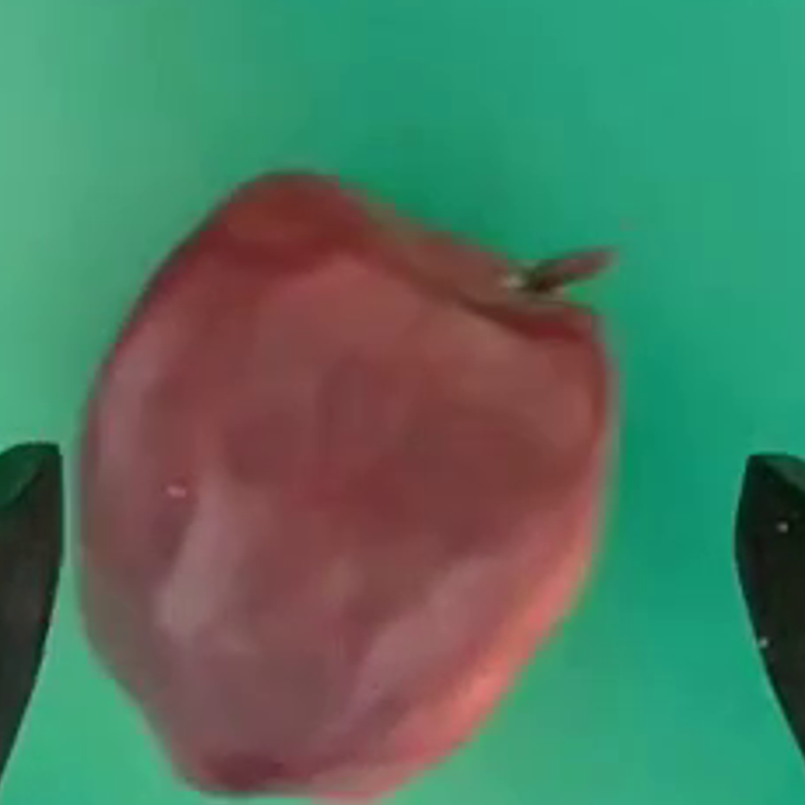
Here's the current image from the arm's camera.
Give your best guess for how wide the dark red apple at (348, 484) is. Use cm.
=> Close to 6.0 centimeters.
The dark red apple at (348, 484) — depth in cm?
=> It's 12.4 centimeters away.
